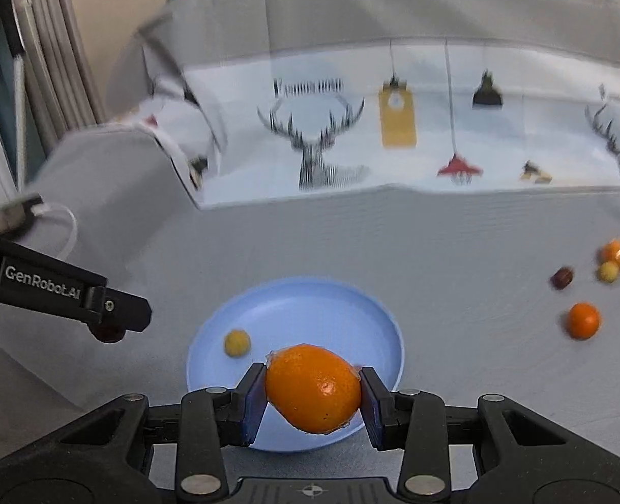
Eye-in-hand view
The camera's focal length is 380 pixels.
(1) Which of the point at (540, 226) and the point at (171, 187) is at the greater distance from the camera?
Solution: It would be the point at (171, 187).
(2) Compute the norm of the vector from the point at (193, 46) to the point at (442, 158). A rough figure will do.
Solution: The distance is about 50 centimetres.
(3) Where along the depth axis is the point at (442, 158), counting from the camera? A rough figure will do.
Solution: Close to 62 centimetres.
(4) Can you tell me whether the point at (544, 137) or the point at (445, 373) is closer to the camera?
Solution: The point at (445, 373) is nearer.
